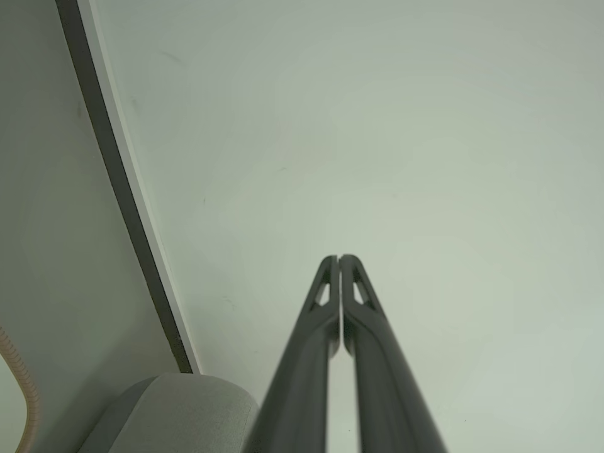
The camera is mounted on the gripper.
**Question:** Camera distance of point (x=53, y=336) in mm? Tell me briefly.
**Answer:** That's 560 millimeters.

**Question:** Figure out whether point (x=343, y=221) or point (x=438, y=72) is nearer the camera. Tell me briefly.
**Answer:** That's point (x=438, y=72).

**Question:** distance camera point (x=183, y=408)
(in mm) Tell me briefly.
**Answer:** That's 618 millimeters.

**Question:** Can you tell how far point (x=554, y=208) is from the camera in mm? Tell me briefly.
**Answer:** 603 millimeters, roughly.

